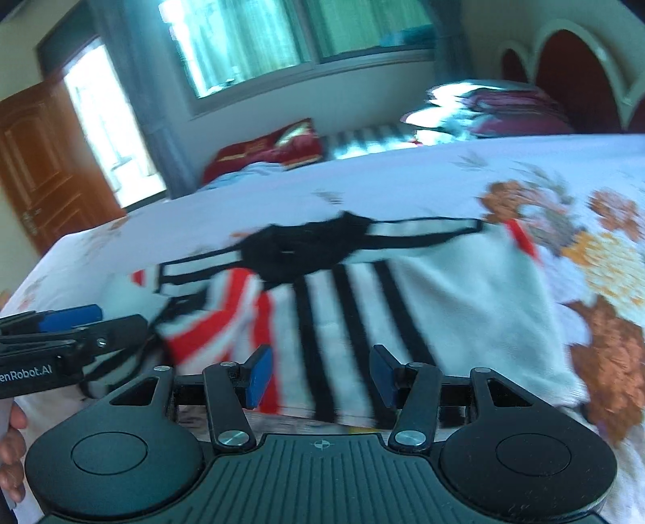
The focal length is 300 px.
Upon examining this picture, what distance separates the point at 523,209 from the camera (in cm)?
28.9

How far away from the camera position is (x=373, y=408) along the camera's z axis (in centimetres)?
17.0

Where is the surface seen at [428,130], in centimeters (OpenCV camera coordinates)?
(45.6, -62.3, 109.8)

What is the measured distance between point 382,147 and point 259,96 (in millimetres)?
864

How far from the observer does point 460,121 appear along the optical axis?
0.84 metres

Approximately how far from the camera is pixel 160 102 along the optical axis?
1.51 metres

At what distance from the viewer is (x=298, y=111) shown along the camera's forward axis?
1.63m

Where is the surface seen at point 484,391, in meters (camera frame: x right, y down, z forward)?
(0.045, 0.031, 0.070)

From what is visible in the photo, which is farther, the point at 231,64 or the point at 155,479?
the point at 231,64

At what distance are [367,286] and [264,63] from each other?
2.00m

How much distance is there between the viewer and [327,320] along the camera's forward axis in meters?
0.24

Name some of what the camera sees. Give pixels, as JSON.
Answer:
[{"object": "wooden door", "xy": [36, 169]}, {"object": "white flowered sheet", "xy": [585, 250]}]

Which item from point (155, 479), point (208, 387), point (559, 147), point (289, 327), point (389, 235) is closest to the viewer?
point (155, 479)

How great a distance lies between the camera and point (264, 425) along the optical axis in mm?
184

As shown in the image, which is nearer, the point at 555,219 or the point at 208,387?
the point at 208,387

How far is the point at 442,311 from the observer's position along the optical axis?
0.692 feet

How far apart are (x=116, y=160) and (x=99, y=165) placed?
166.1 cm

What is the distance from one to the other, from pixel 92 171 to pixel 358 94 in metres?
2.23
